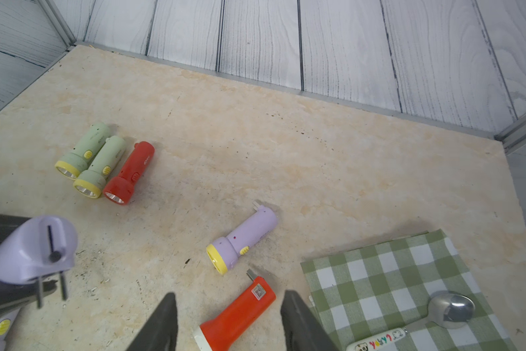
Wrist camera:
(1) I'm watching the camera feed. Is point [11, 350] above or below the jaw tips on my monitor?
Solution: In the image, point [11, 350] is below the jaw tips.
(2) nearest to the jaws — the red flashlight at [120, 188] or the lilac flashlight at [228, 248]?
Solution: The lilac flashlight is nearer.
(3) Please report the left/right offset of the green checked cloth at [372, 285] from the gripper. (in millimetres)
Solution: Close to 196 mm to the right.
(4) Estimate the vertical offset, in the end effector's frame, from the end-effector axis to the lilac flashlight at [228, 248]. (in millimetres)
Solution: Move the gripper 153 mm down.
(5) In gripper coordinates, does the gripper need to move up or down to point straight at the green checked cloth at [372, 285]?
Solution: Move down.
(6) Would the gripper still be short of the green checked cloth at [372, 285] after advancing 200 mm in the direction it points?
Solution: No.
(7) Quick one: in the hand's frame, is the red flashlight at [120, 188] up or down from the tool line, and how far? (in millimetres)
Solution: Shift 111 mm down.
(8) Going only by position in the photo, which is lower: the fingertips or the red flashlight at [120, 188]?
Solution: In the photo, the fingertips appear lower than the red flashlight at [120, 188].
